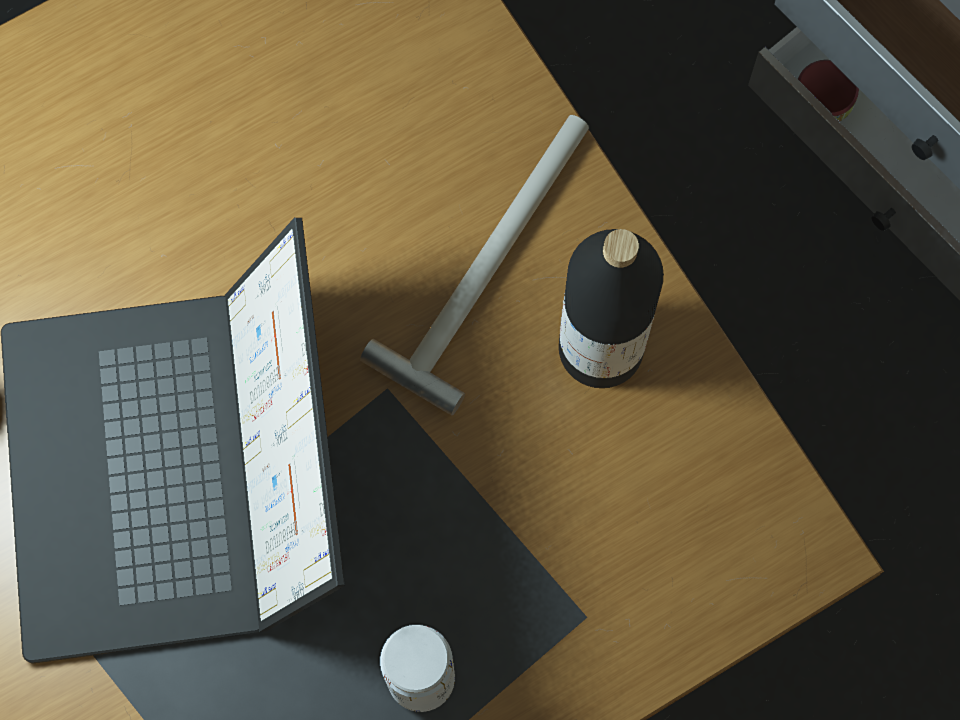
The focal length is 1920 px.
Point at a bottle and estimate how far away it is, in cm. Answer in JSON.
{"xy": [609, 307], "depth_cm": 173.3}
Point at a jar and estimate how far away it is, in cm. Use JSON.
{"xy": [418, 668], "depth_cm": 173.7}
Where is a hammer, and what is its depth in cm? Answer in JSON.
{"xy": [474, 282], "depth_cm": 197.2}
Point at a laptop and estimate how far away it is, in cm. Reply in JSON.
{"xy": [171, 466], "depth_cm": 193.2}
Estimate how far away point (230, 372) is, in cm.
196.0
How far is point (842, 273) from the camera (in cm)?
272.4
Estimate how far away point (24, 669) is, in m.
1.889
